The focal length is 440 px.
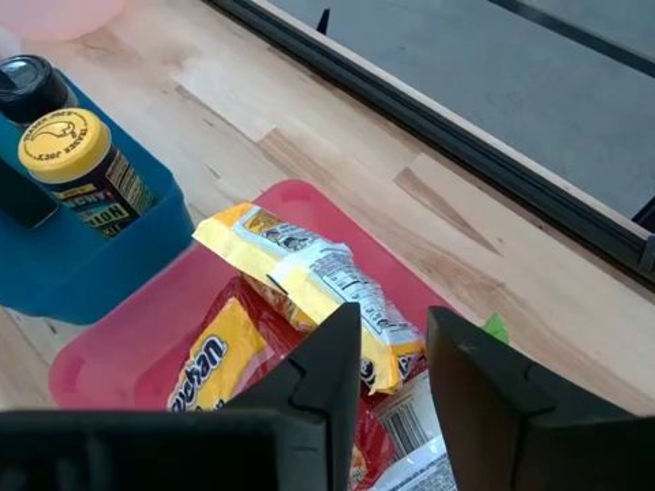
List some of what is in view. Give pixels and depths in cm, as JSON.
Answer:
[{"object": "red tray", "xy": [123, 343], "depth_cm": 27.8}]

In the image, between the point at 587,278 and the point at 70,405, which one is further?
the point at 587,278

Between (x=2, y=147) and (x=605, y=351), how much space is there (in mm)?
481

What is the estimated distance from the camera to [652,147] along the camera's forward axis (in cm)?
137.7

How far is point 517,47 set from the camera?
165.5 centimetres

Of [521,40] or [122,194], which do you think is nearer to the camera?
[122,194]

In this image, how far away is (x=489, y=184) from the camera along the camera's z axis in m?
0.35

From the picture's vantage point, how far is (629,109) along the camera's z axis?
146.1 cm

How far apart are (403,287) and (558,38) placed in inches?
71.93

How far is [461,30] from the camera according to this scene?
172.9 cm

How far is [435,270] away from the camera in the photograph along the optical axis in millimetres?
325

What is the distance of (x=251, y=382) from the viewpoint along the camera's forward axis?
0.20 meters

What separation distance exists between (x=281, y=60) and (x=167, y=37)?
131mm

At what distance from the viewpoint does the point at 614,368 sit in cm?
28.0

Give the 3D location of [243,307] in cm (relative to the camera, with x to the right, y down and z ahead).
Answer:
(-4.0, 3.0, 21.9)

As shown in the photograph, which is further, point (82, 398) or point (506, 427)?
point (82, 398)

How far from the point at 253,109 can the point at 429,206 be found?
189mm

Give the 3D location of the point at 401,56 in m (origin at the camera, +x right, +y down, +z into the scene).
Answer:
(0.286, -0.723, 1.685)
